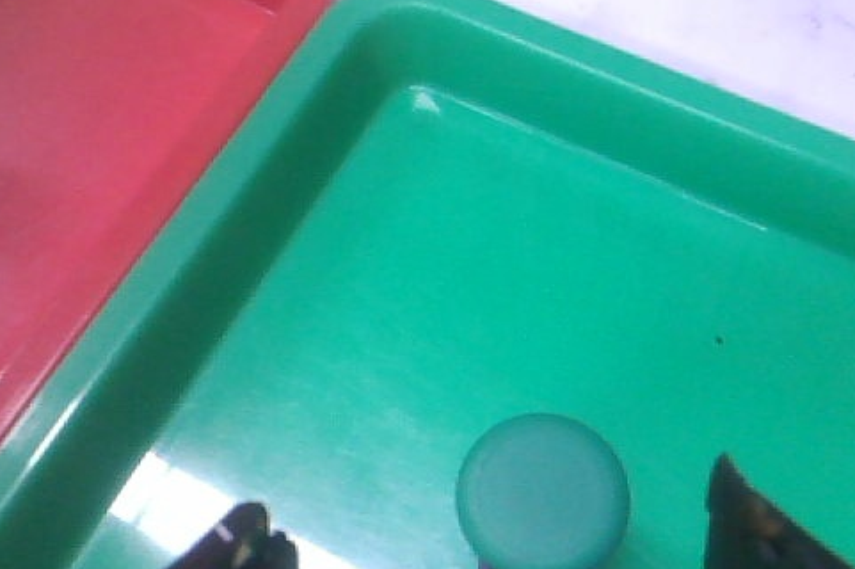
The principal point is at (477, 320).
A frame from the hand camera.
Estimate the green button's position minus the fingertip point, component-wise along the camera axes x right, y up, z backward, in centimetres.

[1.1, -0.5, -7.3]

